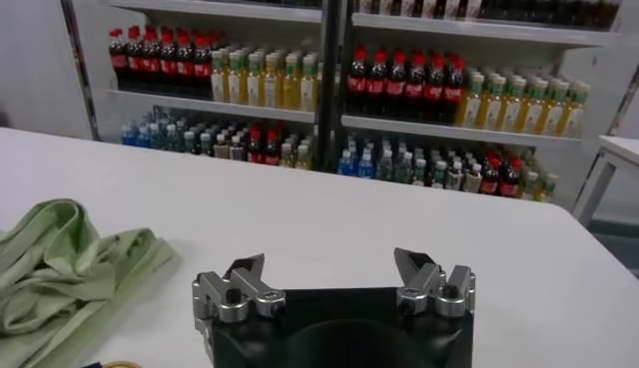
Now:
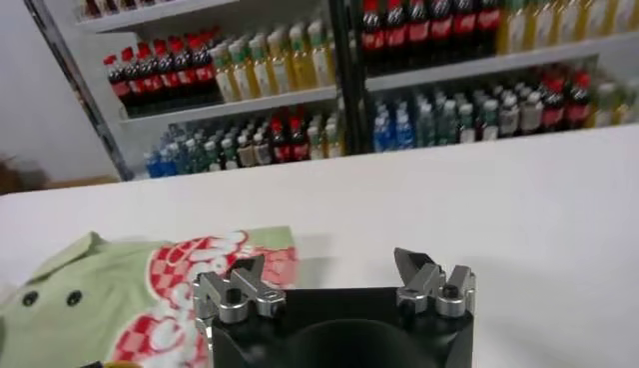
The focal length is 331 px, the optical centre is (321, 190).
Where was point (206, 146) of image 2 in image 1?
[185, 134]
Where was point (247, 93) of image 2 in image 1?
[235, 98]
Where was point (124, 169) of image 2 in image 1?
[98, 135]
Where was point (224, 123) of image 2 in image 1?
[207, 118]
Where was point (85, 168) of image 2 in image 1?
[53, 124]
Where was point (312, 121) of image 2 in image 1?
[287, 138]
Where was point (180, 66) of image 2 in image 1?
[181, 57]
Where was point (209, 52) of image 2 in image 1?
[210, 53]
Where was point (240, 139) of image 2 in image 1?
[218, 137]
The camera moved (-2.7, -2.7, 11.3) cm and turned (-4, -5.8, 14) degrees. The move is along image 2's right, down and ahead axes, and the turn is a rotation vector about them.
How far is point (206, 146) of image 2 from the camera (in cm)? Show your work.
Match in image 1: (185, 134)
Lens distortion: small
Corrected for the turn = (185, 134) rotated by (4, 5.8, -14) degrees = (209, 143)
Shift in x = 209 - 206 = 3 px, too small to triangulate
Depth by eye ≈ 132.0 cm
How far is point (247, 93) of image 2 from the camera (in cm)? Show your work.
Match in image 1: (235, 98)
Lens distortion: small
Corrected for the turn = (235, 98) rotated by (4, 5.8, -14) degrees = (246, 95)
Shift in y = 95 - 93 = 2 px, too small to triangulate
Depth by eye ≈ 119.9 cm
